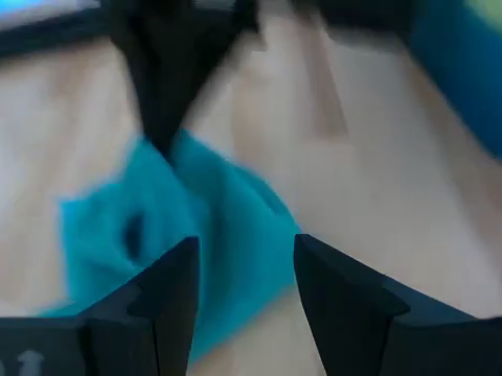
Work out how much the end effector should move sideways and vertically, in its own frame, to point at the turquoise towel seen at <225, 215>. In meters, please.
Shift 0.004 m left and 0.025 m down.
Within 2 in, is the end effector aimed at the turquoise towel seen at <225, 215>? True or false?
true
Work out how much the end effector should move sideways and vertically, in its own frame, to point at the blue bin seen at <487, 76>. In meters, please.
The gripper should go 0.145 m right and 0.052 m up.
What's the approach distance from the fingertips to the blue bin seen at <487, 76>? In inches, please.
4.1 in in the pointing direction.
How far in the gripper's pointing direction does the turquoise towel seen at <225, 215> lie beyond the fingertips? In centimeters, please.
About 8.4 cm.
